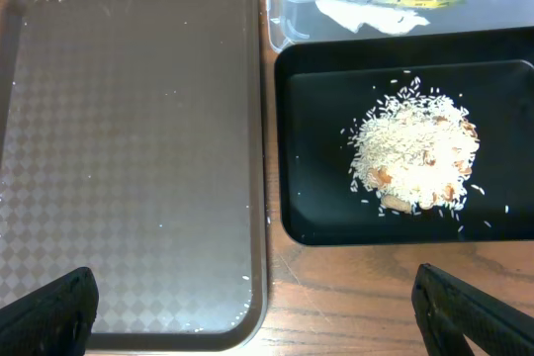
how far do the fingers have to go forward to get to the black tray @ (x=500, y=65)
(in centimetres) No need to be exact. 27 centimetres
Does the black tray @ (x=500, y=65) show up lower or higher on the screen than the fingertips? higher
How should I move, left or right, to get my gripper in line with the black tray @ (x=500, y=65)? right
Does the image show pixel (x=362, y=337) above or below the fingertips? below
